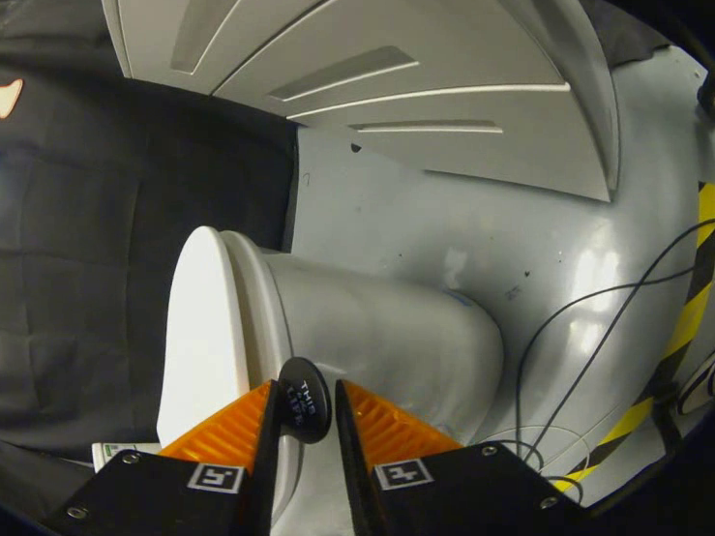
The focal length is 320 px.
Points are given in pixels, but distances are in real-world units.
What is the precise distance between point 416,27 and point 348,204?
61.6cm

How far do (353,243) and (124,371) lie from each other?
83.7cm

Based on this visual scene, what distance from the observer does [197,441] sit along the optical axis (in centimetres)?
8.0

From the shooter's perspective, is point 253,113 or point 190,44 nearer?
point 190,44

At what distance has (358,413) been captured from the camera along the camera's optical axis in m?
0.109

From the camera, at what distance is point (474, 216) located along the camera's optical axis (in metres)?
0.496

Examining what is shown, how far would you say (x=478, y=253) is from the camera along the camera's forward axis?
490mm

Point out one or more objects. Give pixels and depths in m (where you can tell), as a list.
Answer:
- round black knob (303, 400)
- grey-white bowl (398, 345)
- black booth cloth (69, 279): 0.633 m
- white toilet lid (203, 327)
- grey floor (551, 249): 0.394 m
- white panelled door (360, 36): 0.144 m

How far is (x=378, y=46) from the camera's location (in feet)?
0.505

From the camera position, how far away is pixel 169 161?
0.793m

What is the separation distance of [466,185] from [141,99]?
0.994 m

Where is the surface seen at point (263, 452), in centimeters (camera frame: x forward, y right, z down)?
(8.0, -2.6, 6.7)

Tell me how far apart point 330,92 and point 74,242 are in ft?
2.862

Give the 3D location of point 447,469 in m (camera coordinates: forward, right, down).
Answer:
(0.064, 0.026, 0.060)

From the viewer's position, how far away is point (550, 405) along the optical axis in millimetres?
356

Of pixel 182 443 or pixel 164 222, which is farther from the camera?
pixel 164 222

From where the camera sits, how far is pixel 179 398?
0.327 metres

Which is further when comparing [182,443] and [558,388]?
[558,388]
